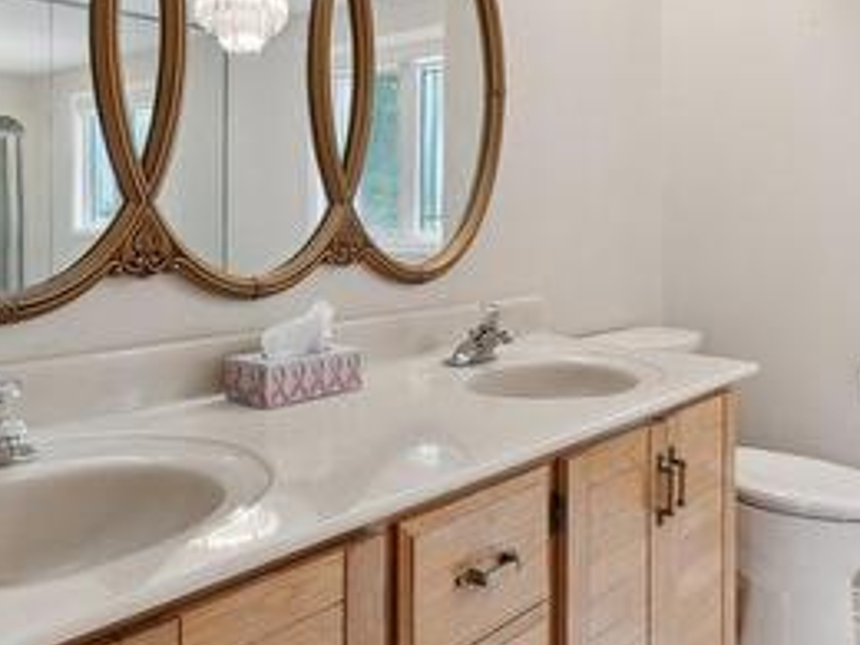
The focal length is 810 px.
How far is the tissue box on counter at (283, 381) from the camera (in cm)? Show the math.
Endpoints: (221, 383), (362, 373)
True size ≈ 24.3 cm
Apparent size = √((362 - 221)² + (383 - 373)²) = 141 px
Distance = focal length · true size / apparent size = 810 · 24.3 / 141 = 139.6 cm
